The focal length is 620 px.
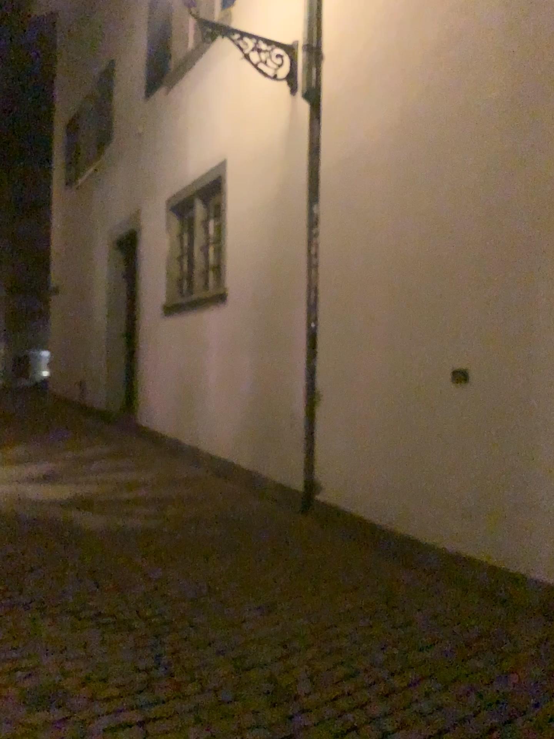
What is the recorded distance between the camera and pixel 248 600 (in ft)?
11.2

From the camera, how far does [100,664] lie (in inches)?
106

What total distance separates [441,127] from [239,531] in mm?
3043

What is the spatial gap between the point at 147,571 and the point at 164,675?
3.72ft

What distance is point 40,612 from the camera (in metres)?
3.12

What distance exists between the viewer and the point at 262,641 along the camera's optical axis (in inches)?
118

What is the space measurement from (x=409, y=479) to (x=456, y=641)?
106 cm

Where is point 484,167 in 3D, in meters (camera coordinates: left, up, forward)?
(-1.18, 1.09, 3.50)

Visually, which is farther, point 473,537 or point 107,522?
point 107,522

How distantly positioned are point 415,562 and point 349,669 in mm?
1236

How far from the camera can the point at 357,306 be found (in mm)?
4414

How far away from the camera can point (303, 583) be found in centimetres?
367

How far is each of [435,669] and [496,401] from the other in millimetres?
1397

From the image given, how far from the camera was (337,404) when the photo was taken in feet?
15.1

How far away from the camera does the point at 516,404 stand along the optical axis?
329cm

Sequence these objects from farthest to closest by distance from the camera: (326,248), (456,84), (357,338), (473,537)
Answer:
1. (326,248)
2. (357,338)
3. (456,84)
4. (473,537)

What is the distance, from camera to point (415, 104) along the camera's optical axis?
13.1ft

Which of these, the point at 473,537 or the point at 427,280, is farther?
the point at 427,280

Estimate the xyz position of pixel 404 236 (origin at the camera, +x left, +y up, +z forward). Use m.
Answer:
(-0.83, 0.81, 4.03)

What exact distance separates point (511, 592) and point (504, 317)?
1439mm

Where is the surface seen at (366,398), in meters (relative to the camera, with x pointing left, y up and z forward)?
(-0.62, -0.25, 4.29)

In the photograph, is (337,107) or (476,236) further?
(337,107)

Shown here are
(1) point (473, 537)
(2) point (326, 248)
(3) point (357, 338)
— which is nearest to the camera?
(1) point (473, 537)
